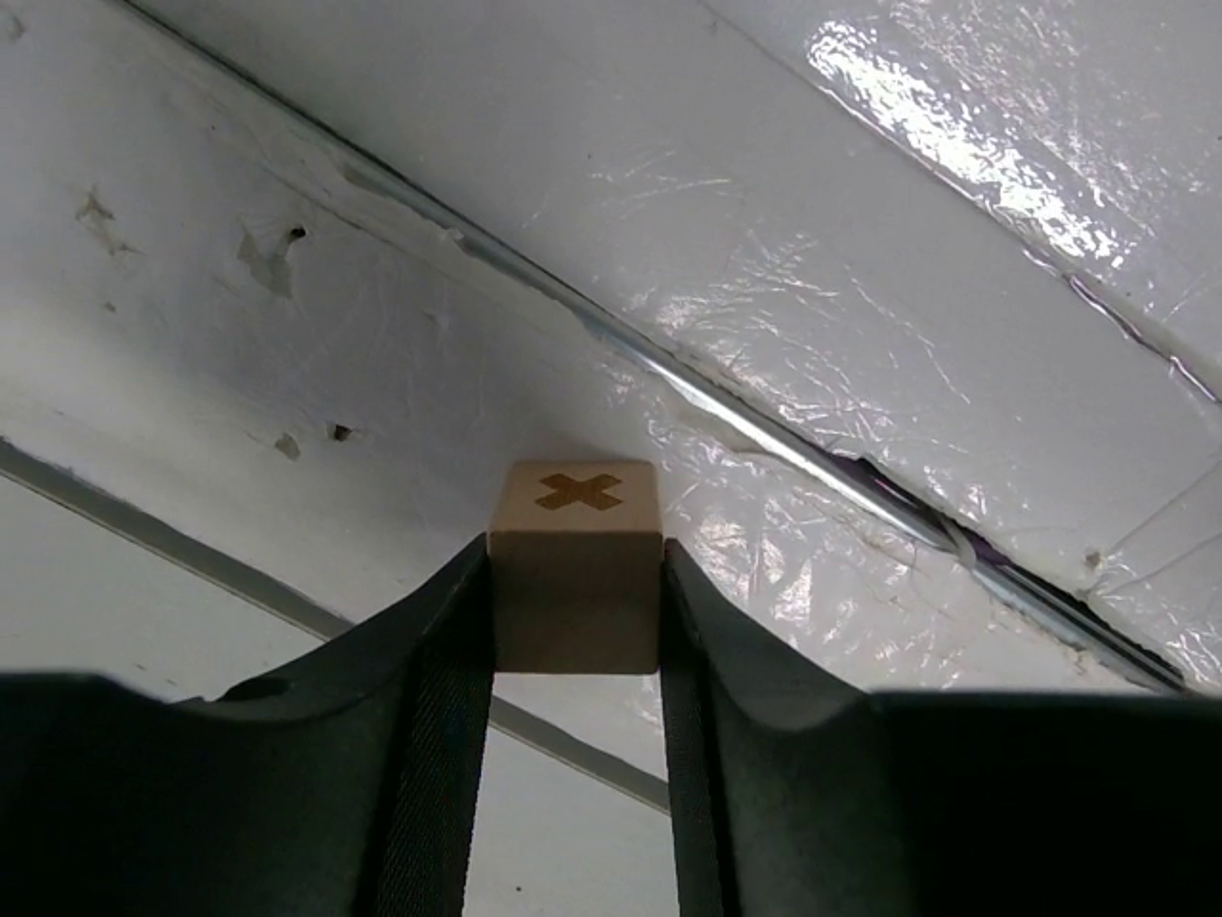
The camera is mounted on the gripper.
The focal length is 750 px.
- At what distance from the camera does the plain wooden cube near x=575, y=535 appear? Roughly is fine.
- about 13 cm
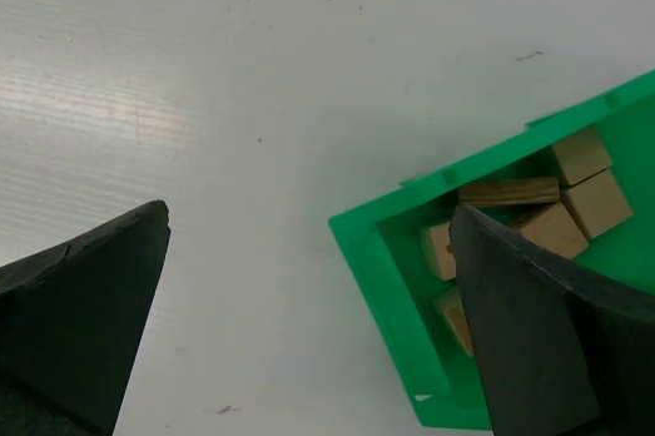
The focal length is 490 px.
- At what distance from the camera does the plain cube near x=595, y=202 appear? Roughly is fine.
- about 28 cm
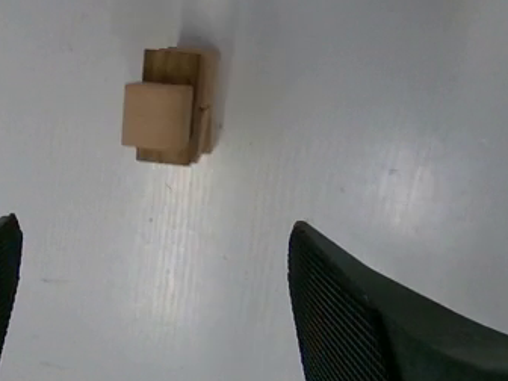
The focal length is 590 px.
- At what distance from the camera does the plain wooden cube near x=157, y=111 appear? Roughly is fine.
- about 28 cm
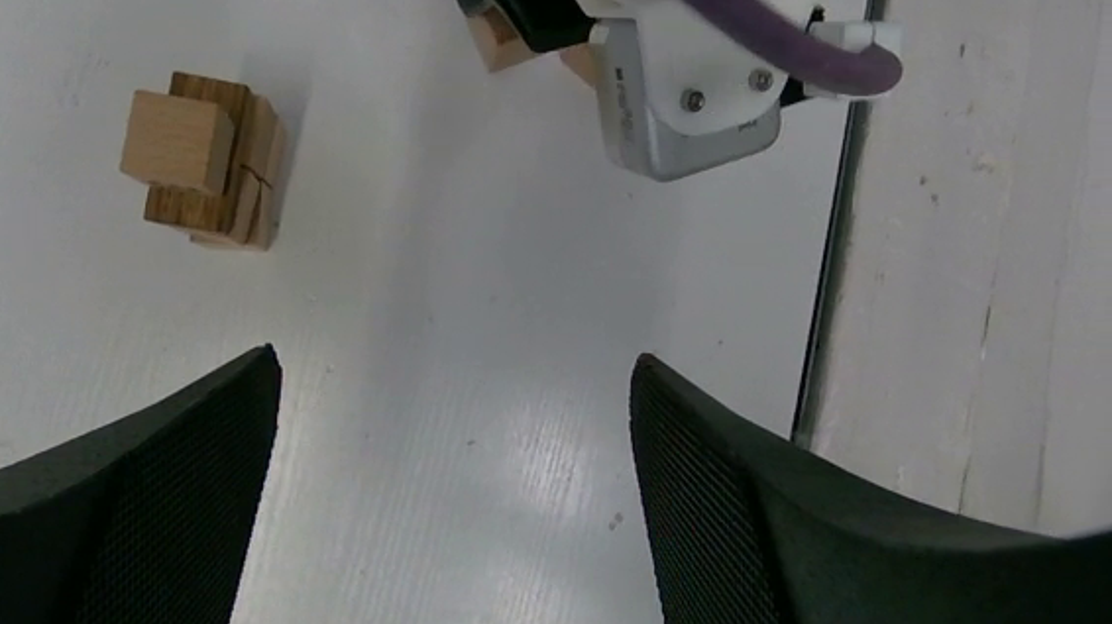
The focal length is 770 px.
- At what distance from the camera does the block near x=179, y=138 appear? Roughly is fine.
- about 27 cm
